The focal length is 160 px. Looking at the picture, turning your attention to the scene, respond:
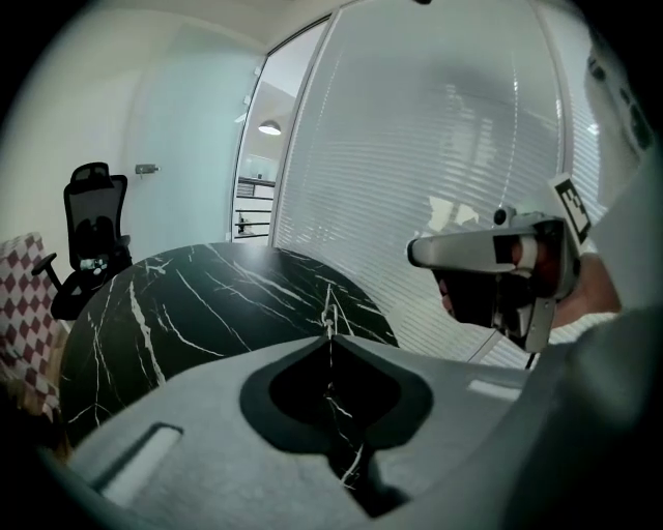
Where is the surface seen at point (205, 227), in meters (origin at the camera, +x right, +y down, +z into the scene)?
(-1.283, -0.354, 1.321)

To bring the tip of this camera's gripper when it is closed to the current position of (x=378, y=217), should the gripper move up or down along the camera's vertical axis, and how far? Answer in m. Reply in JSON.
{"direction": "up", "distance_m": 0.207}

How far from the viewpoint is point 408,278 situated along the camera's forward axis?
0.484 m

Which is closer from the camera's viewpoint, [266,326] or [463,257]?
[463,257]

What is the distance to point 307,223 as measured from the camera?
0.738 m

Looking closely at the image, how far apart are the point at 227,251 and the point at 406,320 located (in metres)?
0.704

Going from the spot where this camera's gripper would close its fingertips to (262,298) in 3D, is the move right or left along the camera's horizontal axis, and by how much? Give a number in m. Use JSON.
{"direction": "left", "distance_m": 0.182}

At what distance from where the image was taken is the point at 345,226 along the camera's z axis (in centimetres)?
60.9

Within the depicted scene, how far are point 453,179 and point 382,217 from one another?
252 millimetres

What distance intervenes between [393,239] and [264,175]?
129.83 inches

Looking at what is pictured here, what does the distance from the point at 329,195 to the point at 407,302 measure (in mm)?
518

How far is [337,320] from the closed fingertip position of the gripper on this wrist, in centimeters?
27.5

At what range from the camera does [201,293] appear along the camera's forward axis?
31.5 cm

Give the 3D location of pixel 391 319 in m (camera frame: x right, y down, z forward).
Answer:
(0.218, 0.213, 0.539)

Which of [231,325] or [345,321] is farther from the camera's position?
[345,321]

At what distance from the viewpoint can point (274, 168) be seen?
113.99 inches

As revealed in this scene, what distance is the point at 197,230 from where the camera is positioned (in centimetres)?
126.3

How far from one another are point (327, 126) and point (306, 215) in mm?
427

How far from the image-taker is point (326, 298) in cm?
43.2

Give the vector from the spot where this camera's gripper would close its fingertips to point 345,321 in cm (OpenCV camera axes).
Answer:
(2.6, 9.5, 26.4)

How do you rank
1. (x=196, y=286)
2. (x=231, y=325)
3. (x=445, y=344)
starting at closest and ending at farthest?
(x=231, y=325)
(x=196, y=286)
(x=445, y=344)

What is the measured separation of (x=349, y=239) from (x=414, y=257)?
0.497 meters

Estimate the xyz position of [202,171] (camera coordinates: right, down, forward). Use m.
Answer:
(-1.179, -0.828, 1.065)

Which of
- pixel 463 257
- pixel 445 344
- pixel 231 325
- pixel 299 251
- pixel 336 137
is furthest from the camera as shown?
pixel 299 251

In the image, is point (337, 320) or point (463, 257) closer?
point (463, 257)

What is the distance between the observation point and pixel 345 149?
1.789ft

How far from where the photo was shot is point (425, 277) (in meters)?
0.449
